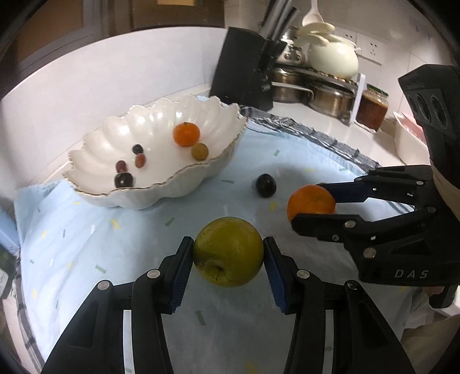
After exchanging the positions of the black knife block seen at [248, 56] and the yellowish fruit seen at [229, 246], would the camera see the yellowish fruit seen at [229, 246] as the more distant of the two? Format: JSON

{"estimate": "yes"}

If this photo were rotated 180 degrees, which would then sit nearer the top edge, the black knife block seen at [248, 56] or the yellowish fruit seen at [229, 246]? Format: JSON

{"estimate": "the yellowish fruit"}

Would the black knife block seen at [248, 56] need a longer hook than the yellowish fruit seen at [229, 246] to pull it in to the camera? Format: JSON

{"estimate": "yes"}

